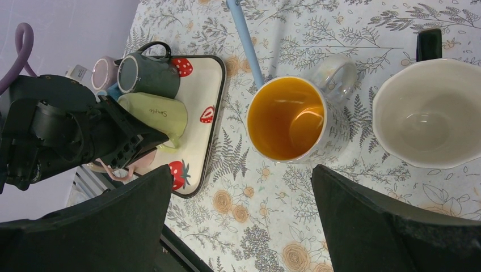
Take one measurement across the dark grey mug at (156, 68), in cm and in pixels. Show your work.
Actual span ≈ 10.7 cm
Edge pixels: (119, 64), (177, 71)
Span in pixels = √((177 − 119)² + (71 − 64)²) = 58 px
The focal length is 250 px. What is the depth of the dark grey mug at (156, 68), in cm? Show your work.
Depth = focal length × actual span / span in pixels = 250 × 10.7 / 58 = 46.1 cm
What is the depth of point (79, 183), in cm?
71.0
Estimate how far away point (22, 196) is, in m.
0.65
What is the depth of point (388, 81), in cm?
20.0
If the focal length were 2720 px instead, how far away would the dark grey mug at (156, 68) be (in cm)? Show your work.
Depth = focal length × actual span / span in pixels = 2720 × 10.7 / 58 = 501.8 cm
